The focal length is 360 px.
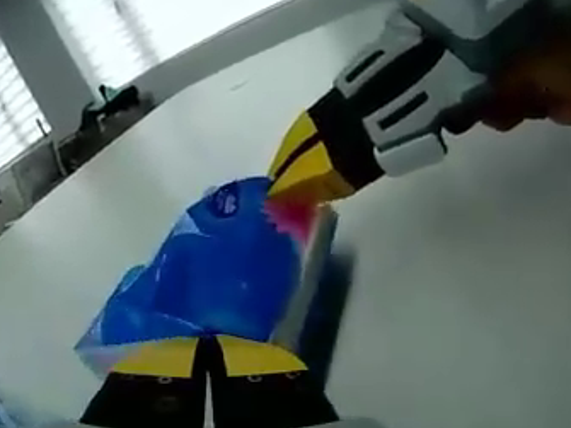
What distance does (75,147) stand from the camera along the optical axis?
2.446 meters

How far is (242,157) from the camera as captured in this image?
43.8 centimetres

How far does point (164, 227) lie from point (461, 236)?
286 millimetres

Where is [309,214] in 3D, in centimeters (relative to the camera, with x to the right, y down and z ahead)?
(1.3, 0.0, 19.8)

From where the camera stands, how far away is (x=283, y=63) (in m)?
0.911

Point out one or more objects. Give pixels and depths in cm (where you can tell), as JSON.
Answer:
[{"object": "white table", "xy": [530, 299]}, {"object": "blue tissue pack", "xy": [210, 278], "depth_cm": 15.7}]

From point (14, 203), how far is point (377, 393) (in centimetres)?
342.0

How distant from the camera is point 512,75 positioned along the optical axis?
0.422 feet

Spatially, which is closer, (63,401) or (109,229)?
(63,401)

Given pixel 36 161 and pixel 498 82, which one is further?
pixel 36 161

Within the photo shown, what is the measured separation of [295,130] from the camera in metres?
0.206

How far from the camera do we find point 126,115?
226.5 centimetres

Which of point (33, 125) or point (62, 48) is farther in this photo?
point (33, 125)

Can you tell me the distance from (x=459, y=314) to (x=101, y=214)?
1.654 feet

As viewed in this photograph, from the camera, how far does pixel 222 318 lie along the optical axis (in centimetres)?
14.2

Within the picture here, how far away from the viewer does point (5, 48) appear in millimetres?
2466

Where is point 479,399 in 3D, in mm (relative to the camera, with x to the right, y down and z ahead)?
(78, 72, 111)

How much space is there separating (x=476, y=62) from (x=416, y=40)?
4.7 centimetres
